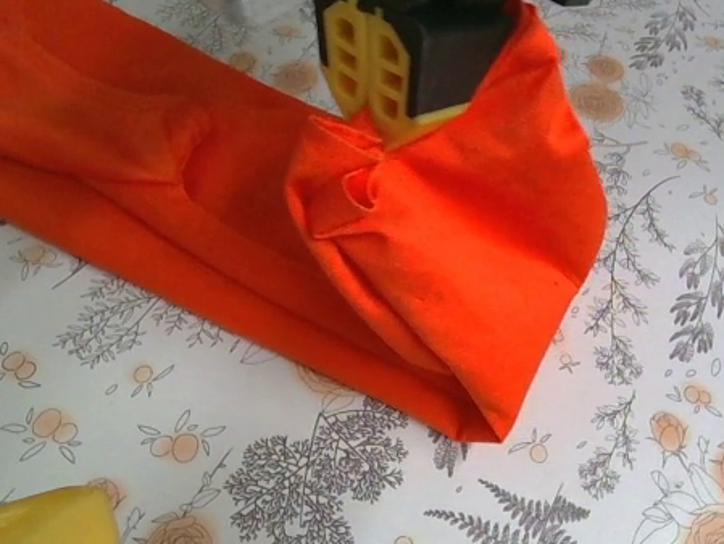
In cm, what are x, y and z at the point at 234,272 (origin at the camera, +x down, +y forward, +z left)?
(0.0, 31.6, 6.2)

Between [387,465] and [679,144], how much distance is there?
0.288 m

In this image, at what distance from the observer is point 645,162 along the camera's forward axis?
0.386 m

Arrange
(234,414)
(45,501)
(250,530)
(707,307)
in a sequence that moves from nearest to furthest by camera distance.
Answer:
(45,501) < (250,530) < (234,414) < (707,307)

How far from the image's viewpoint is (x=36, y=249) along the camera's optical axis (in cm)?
33.5

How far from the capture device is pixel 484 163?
25.9 cm

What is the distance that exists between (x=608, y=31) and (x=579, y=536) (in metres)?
0.375

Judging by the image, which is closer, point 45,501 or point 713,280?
point 45,501

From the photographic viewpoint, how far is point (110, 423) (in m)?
0.282

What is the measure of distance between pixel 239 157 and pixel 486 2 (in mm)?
176

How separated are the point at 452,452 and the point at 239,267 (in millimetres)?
136

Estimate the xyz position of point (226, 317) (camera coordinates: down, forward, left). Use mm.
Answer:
(22, 309, 65)

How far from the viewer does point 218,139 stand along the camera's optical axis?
14.22 inches

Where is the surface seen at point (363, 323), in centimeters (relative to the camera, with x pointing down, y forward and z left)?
(2.4, 29.8, -0.1)

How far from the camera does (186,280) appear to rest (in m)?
0.318

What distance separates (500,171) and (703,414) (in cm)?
15.6

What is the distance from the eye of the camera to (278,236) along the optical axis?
0.325 m

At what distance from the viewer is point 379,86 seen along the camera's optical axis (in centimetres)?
22.9

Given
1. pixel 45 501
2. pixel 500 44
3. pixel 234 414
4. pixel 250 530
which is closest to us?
pixel 45 501

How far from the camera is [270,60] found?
1.408 ft

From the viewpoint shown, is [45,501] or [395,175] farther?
[395,175]

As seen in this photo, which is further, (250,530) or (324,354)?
(324,354)

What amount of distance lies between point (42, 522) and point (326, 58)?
197 millimetres
